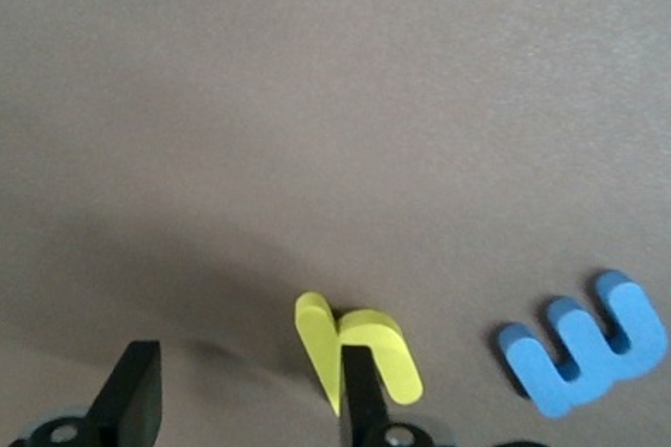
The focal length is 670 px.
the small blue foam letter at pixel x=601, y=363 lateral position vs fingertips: 9 centimetres right
